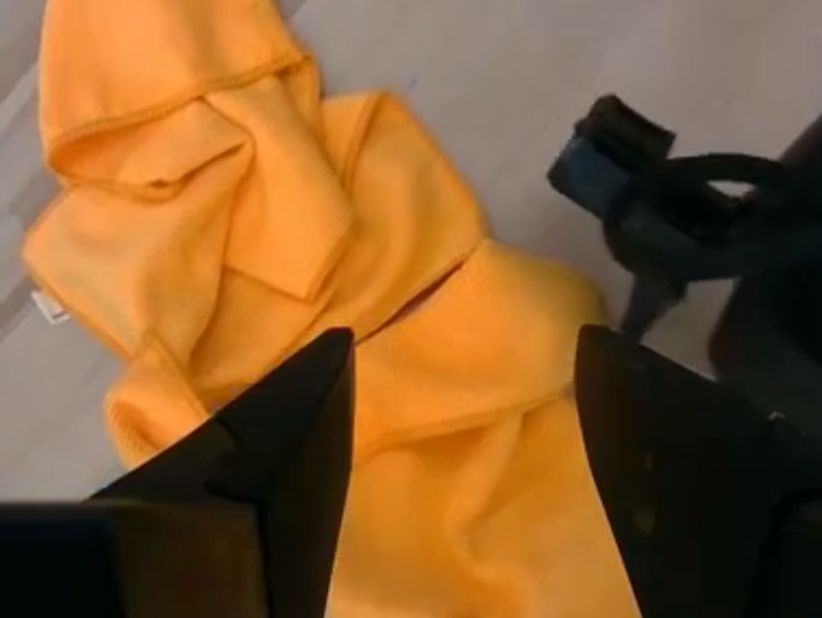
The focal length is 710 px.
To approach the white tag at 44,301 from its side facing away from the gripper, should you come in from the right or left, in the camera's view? Left.
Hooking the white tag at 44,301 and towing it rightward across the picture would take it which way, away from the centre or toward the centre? Toward the centre.
